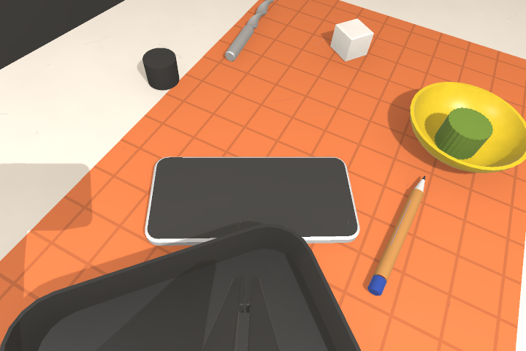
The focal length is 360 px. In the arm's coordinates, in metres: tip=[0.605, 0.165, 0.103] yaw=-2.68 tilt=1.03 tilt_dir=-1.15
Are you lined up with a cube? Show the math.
Cube: at (351, 39)
Spot straight below the gripper: (244, 311)
Error right in the picture ≈ 0.094 m
Error up in the picture ≈ 0.250 m
Picture right, in the arm's axes = (cos(yaw), sin(yaw)) = (cos(-2.68), sin(-2.68)) = (-0.895, -0.445)
Picture up, in the arm's axes = (-sin(yaw), cos(yaw)) = (0.445, -0.895)
Move = error right * picture right + error up * picture up = 0.094 * (-0.895, -0.445) + 0.250 * (0.445, -0.895) = (0.027, -0.266) m
Target = tip + move = (0.605, 0.165) + (0.027, -0.266) = (0.632, -0.101) m
Length of the move = sqrt(0.027^2 + (-0.266)^2) = 0.267 m
Lined up (within 0.02 m)? 0.267 >= 0.02, so no
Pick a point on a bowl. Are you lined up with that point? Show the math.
Bowl: at (501, 115)
Spot straight below the gripper: (244, 311)
Error right in the picture ≈ 0.217 m
Error up in the picture ≈ 0.166 m
Picture right, in the arm's axes = (cos(yaw), sin(yaw)) = (cos(-2.68), sin(-2.68)) = (-0.895, -0.445)
Picture up, in the arm's axes = (-sin(yaw), cos(yaw)) = (0.445, -0.895)
Move = error right * picture right + error up * picture up = 0.217 * (-0.895, -0.445) + 0.166 * (0.445, -0.895) = (-0.120, -0.245) m
Target = tip + move = (0.605, 0.165) + (-0.120, -0.245) = (0.485, -0.080) m
Length of the move = sqrt((-0.120)^2 + (-0.245)^2) = 0.273 m
Lined up (within 0.02 m)? 0.273 >= 0.02, so no
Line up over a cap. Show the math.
Cap: at (161, 68)
Spot straight below the gripper: (244, 311)
Error right in the picture ≈ -0.080 m
Error up in the picture ≈ 0.196 m
Picture right, in the arm's axes = (cos(yaw), sin(yaw)) = (cos(-2.68), sin(-2.68)) = (-0.895, -0.445)
Picture up, in the arm's axes = (-sin(yaw), cos(yaw)) = (0.445, -0.895)
Move = error right * picture right + error up * picture up = -0.080 * (-0.895, -0.445) + 0.196 * (0.445, -0.895) = (0.159, -0.140) m
Target = tip + move = (0.605, 0.165) + (0.159, -0.140) = (0.764, 0.025) m
Length of the move = sqrt(0.159^2 + (-0.140)^2) = 0.212 m
Already lined up (within 0.02 m)? 0.212 >= 0.02, so no
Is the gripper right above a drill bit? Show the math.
Drill bit: at (246, 32)
Spot straight below the gripper: (244, 311)
Error right in the picture ≈ -0.008 m
Error up in the picture ≈ 0.275 m
Picture right, in the arm's axes = (cos(yaw), sin(yaw)) = (cos(-2.68), sin(-2.68)) = (-0.895, -0.445)
Picture up, in the arm's axes = (-sin(yaw), cos(yaw)) = (0.445, -0.895)
Move = error right * picture right + error up * picture up = -0.008 * (-0.895, -0.445) + 0.275 * (0.445, -0.895) = (0.130, -0.243) m
Target = tip + move = (0.605, 0.165) + (0.130, -0.243) = (0.735, -0.078) m
Length of the move = sqrt(0.130^2 + (-0.243)^2) = 0.276 m
Lined up (within 0.02 m)? 0.276 >= 0.02, so no
